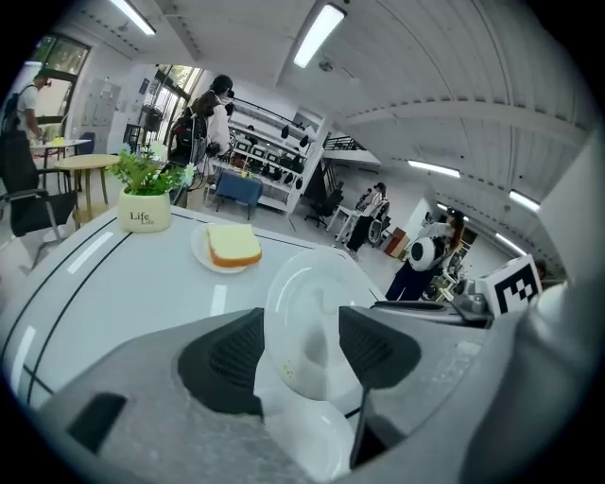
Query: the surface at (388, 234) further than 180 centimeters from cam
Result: Yes
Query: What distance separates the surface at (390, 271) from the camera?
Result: 327.9 centimeters
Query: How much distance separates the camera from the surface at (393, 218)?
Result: 460.9 centimeters
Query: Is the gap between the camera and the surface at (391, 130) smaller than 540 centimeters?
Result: Yes
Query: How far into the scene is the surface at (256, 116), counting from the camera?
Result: 237.1 centimeters
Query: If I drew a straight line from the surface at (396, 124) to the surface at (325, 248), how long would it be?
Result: 332.5 centimeters
